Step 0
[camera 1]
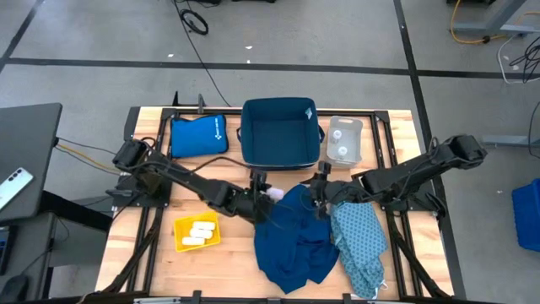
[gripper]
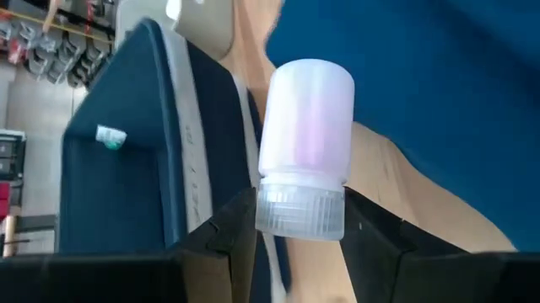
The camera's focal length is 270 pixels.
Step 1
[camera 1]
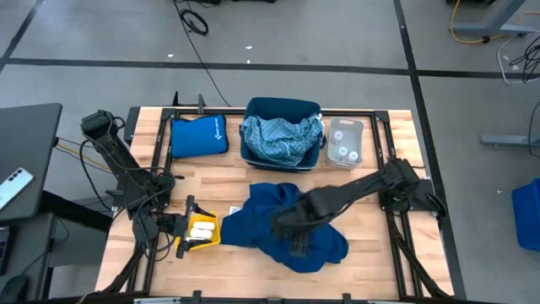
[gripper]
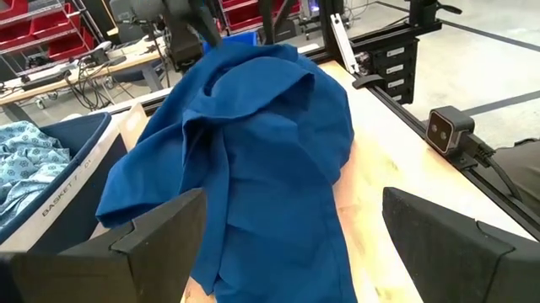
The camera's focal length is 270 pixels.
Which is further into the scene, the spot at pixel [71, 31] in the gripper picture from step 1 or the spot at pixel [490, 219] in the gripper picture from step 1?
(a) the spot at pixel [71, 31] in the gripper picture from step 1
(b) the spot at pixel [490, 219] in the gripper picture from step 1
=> a
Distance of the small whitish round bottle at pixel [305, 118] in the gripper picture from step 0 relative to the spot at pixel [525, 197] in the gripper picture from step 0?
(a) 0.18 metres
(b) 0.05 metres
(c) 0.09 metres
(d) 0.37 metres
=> c
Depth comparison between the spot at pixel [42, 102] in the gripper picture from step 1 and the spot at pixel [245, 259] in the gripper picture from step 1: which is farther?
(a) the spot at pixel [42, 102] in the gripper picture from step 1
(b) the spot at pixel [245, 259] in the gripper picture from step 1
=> a
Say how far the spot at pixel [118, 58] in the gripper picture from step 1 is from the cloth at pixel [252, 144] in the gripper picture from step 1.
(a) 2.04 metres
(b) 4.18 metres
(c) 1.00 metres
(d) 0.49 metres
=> a
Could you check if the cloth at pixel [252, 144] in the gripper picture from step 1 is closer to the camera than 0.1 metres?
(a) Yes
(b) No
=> b
